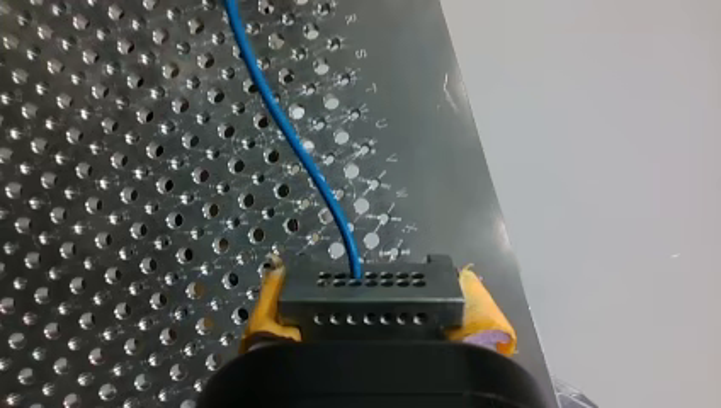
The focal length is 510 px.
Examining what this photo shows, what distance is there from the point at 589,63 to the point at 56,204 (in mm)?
300

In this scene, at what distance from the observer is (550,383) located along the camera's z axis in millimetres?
274

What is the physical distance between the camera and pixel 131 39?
282 millimetres

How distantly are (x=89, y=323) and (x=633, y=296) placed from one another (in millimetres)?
297

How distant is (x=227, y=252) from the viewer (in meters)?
0.28

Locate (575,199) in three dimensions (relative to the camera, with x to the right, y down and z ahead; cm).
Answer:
(11.6, -1.0, 28.0)

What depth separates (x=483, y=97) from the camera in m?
0.28

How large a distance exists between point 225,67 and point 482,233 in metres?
0.17

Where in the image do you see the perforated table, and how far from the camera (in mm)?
[104, 170], 280 mm

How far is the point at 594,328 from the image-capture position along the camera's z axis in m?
0.28

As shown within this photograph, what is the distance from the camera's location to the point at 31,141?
0.919ft

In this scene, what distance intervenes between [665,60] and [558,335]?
162mm

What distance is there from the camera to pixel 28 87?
0.28m

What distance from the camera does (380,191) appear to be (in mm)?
279

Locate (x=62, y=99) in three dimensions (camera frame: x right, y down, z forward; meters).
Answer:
(-0.165, -0.065, 0.283)

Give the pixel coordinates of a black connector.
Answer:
(371,301)
